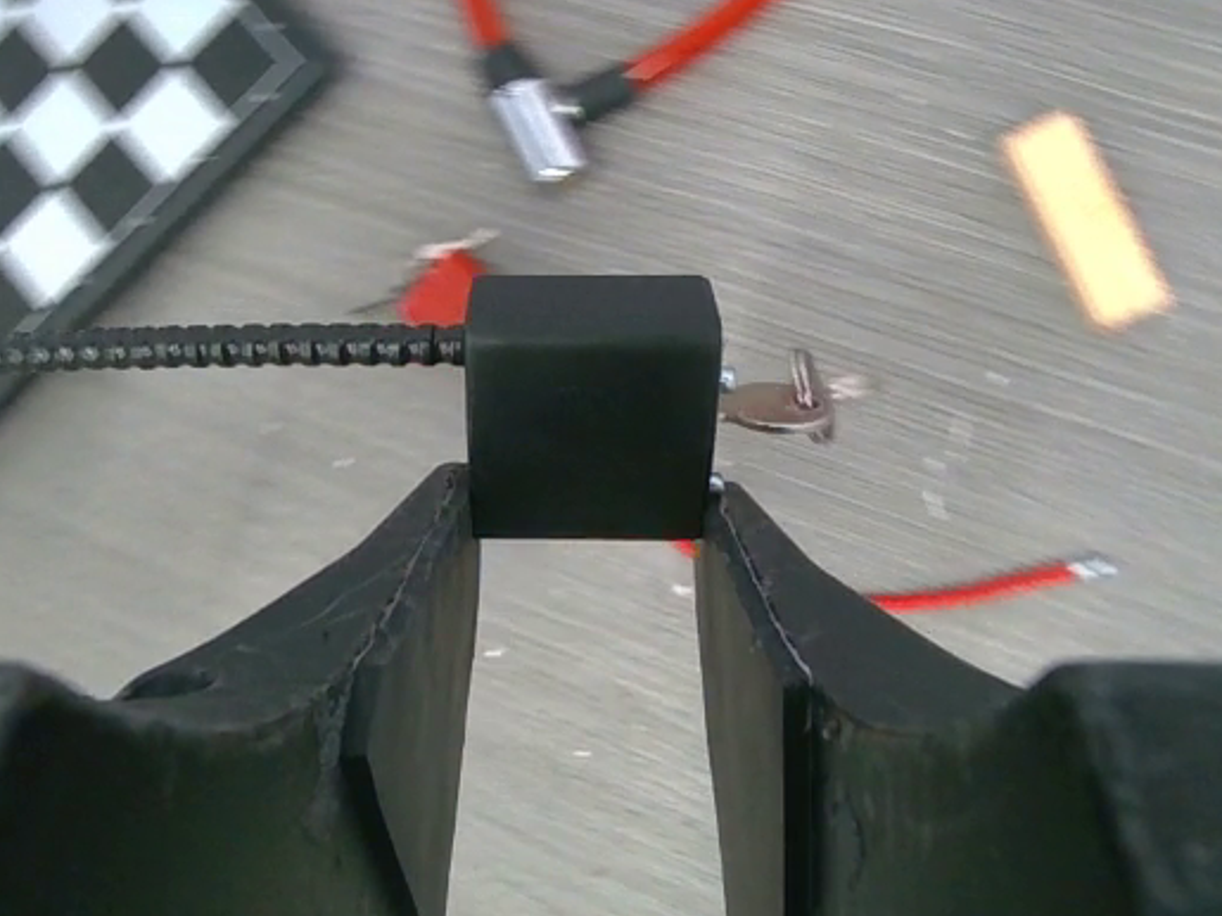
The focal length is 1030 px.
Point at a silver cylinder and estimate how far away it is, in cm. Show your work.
Position in the image: (544, 141)
Edge pixels: (513, 82), (567, 177)
Size in the image = √((567 - 513)² + (177 - 82)²) = 109 px
True size ≈ 4.2 cm
Distance from the camera = focal length · true size / size in the image = 1030 · 4.2 / 109 = 39.7 cm
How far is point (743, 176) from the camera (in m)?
0.391
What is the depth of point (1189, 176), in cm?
36.5
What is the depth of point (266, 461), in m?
0.412
